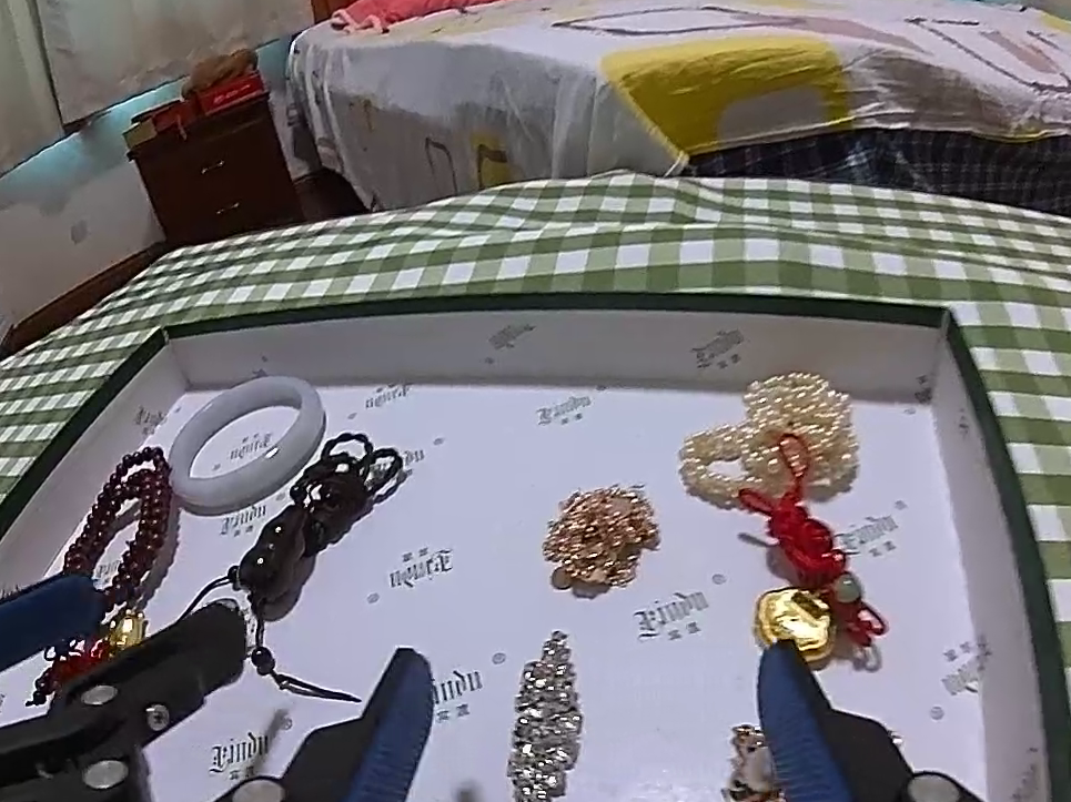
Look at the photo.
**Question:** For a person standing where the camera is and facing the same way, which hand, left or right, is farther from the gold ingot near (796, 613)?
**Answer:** left

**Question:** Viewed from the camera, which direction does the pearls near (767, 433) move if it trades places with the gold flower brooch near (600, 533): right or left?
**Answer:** left

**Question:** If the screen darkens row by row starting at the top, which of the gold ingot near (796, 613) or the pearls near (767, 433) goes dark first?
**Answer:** the pearls

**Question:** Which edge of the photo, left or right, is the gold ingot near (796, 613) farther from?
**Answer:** left

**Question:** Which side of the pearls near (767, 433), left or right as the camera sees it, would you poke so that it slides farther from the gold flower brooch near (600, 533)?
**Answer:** left

